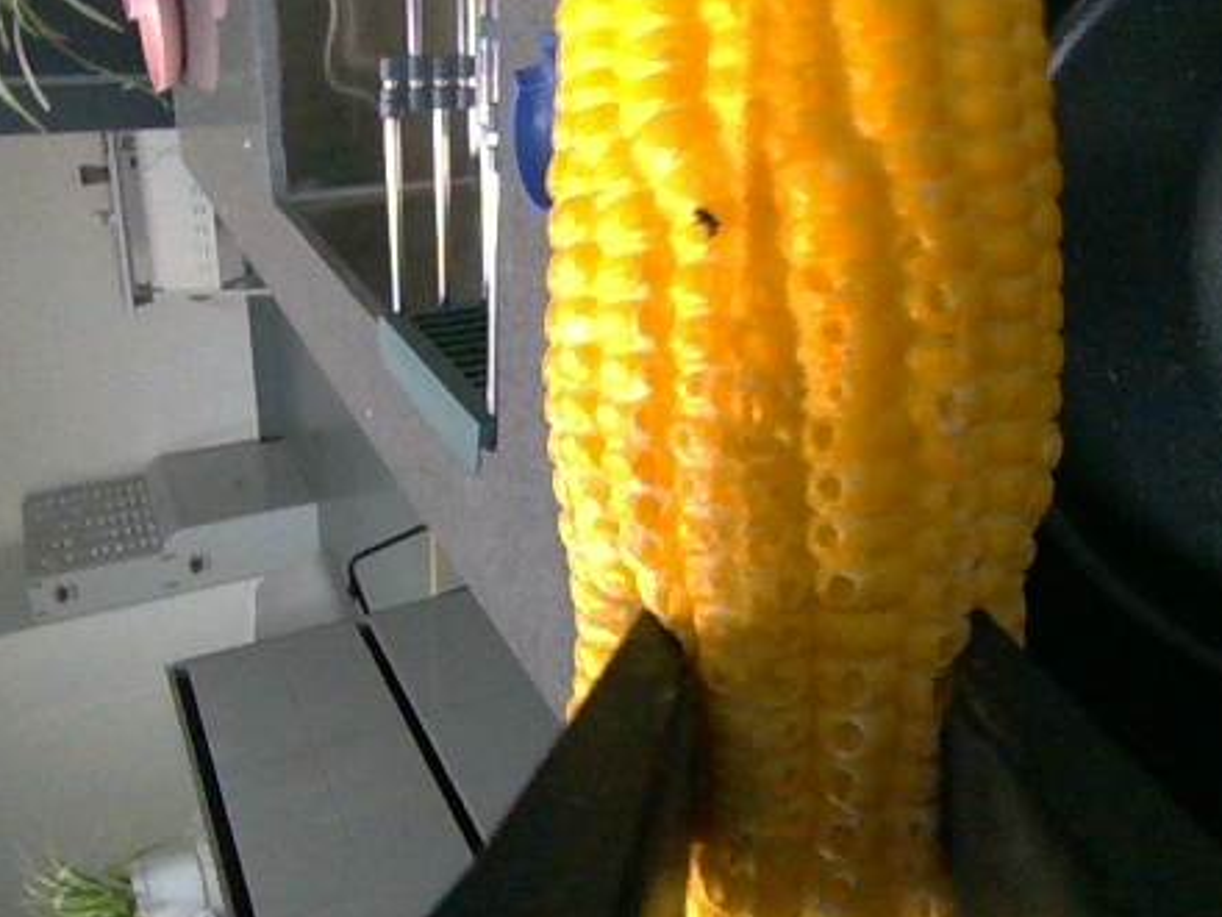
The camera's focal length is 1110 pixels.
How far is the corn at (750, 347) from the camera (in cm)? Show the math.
Actual span ≈ 4.2 cm
Edge pixels: (548, 347), (1059, 347)
Apparent span = 1059 − 548 = 511 px
Distance from the camera = focal length × actual span ÷ apparent span = 1110 × 4.2 ÷ 511 = 9.1 cm
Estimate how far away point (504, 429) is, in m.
0.589
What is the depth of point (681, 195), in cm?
8.5
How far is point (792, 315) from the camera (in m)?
0.083
